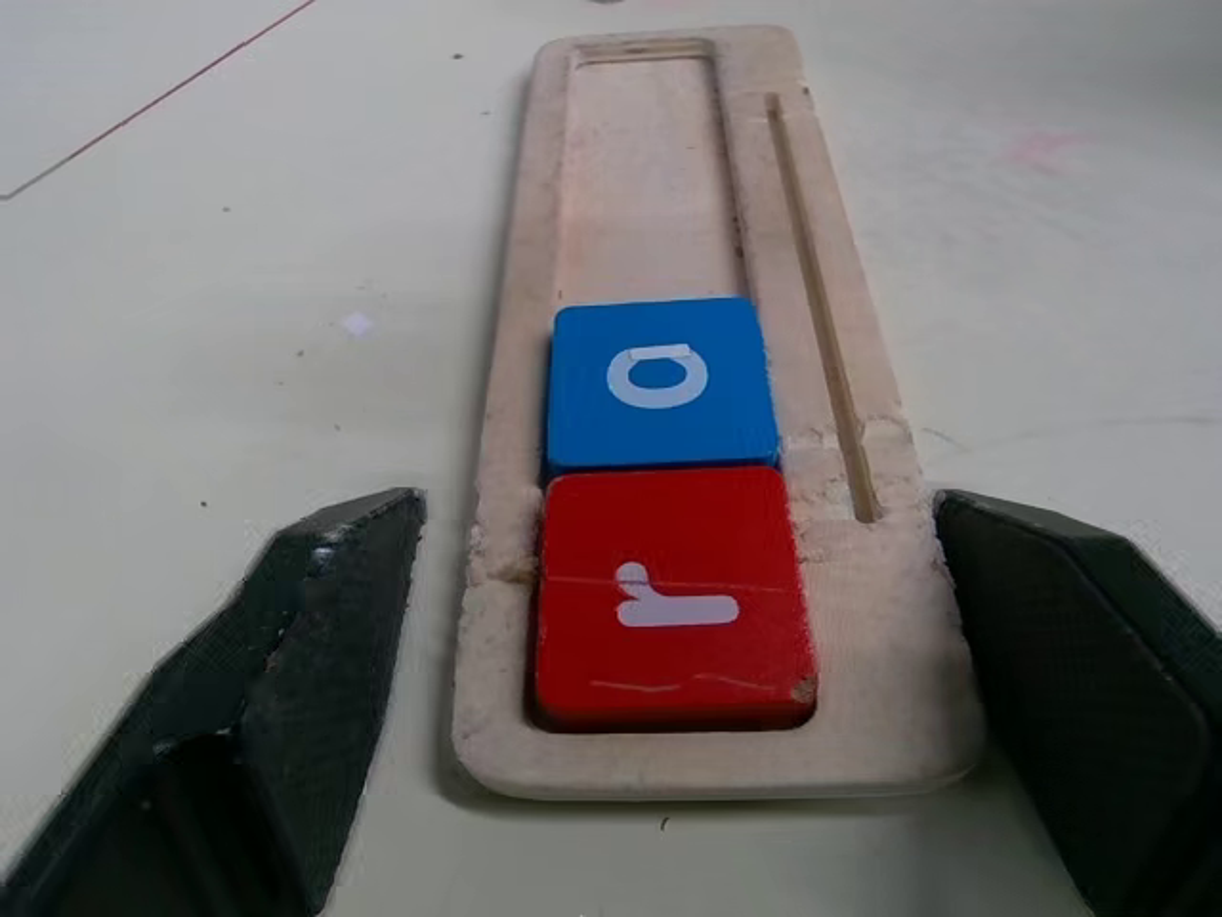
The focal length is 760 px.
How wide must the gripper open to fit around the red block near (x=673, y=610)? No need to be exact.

I'd estimate 3 cm.

